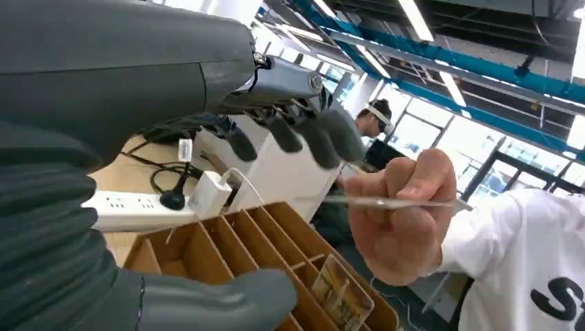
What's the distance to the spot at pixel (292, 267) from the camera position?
29.2cm.
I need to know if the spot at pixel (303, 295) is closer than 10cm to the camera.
No.
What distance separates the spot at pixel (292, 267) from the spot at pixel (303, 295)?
3.1cm.
